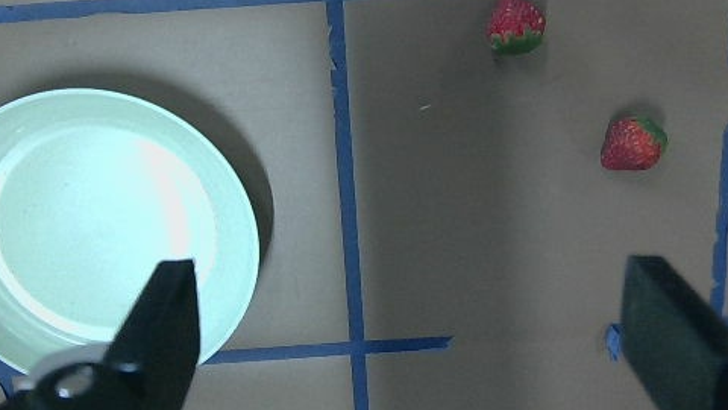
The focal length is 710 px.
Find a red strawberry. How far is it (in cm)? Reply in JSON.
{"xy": [634, 146], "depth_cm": 40.6}
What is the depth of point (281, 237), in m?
0.447
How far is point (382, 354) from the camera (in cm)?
47.0
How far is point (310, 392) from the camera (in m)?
0.478
